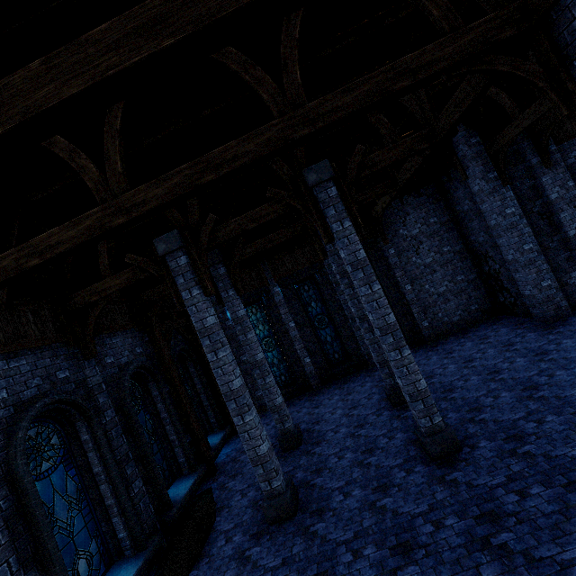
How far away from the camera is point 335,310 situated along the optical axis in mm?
14695

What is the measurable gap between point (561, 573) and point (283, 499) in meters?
4.80

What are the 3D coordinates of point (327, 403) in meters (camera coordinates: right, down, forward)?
(1.66, 4.92, 12.24)

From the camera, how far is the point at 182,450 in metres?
9.69

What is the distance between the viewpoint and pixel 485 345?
36.7 feet

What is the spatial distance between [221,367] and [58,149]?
16.8ft

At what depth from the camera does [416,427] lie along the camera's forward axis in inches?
277

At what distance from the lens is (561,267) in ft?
35.6

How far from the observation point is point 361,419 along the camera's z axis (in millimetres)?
9641

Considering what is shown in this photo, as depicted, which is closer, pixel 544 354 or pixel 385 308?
pixel 385 308

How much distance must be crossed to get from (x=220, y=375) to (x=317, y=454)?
14.0ft

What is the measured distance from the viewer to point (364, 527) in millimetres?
5531

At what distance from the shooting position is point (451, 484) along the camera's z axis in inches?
222

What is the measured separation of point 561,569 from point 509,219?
10536 millimetres

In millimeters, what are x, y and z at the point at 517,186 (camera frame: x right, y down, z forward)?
(8773, -3878, 11031)

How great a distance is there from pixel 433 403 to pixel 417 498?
74.4 inches

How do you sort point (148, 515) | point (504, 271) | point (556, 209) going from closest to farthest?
point (148, 515) < point (556, 209) < point (504, 271)

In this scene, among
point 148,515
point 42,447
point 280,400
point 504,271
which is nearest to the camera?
point 42,447

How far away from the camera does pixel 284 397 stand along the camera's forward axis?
14.8 m

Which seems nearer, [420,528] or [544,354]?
[420,528]

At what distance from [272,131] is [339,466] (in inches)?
316

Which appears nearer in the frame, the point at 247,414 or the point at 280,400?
the point at 247,414

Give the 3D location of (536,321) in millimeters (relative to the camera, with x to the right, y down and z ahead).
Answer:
(9714, 1317, 11242)
